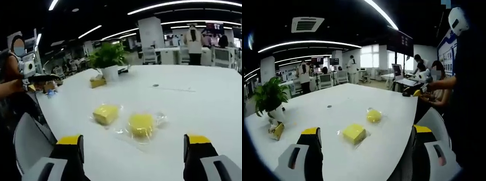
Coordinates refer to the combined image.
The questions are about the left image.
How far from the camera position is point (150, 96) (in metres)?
0.538

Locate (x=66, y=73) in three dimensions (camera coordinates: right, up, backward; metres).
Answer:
(-2.919, 0.854, -5.153)

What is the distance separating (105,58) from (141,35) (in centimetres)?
524.0

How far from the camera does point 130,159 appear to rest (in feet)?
0.804

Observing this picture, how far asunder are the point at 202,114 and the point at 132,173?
0.315m

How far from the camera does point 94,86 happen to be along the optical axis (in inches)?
34.11

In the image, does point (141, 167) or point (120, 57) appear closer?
point (141, 167)

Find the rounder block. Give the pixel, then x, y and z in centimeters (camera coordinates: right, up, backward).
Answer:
(141, 123), at (6.2, -10.4, -31.5)

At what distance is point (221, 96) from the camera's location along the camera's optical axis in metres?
0.346

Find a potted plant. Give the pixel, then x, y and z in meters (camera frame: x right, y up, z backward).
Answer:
[107,60], at (-0.115, 0.245, -0.835)

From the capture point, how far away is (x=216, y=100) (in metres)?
0.338

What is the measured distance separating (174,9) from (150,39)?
6.849 ft

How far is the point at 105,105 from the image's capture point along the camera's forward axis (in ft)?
1.542

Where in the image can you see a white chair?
(33, 139)

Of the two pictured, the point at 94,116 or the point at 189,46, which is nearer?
the point at 94,116

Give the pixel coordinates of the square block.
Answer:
(105, 113)

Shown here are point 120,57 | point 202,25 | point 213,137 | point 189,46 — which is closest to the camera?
point 213,137

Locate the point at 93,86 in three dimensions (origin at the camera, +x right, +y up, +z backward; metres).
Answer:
(-0.232, 0.035, -0.862)

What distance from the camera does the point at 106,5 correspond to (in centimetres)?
286.0

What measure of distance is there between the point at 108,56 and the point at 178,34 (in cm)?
600.7

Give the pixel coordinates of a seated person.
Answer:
(13, 78)

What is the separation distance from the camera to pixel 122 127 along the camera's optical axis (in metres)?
0.373
